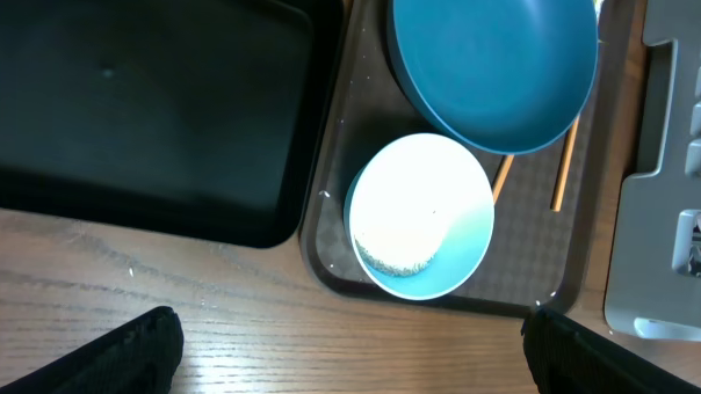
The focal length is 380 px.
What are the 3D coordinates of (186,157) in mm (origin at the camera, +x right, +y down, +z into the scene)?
(-111, -27, 254)

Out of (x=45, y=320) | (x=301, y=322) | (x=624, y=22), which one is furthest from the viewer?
(x=624, y=22)

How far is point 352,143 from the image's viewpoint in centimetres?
29.6

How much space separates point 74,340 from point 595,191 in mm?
463

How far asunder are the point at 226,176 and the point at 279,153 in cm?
4.0

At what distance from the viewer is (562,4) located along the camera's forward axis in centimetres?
32.6

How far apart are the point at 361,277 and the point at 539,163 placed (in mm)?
211

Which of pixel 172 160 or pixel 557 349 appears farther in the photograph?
pixel 172 160

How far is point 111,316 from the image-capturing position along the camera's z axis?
242 mm

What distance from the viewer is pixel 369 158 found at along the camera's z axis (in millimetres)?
302

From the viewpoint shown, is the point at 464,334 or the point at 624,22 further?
the point at 624,22

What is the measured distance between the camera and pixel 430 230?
0.313 m

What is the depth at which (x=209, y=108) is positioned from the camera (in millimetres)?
258

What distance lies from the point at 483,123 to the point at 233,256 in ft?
0.768

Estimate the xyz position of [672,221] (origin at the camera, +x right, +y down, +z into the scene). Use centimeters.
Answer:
(32.1, 2.5, 37.0)

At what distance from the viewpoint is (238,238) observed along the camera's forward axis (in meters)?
0.267

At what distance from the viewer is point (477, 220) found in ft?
0.968

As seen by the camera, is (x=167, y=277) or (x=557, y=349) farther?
(x=167, y=277)

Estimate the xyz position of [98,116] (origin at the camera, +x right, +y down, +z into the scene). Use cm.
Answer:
(-15.8, -5.1, 23.5)

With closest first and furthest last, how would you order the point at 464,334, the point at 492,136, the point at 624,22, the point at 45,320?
the point at 45,320, the point at 492,136, the point at 464,334, the point at 624,22

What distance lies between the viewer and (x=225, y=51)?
0.856 feet

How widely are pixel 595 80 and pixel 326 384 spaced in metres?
0.399

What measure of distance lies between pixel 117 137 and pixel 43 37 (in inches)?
2.72
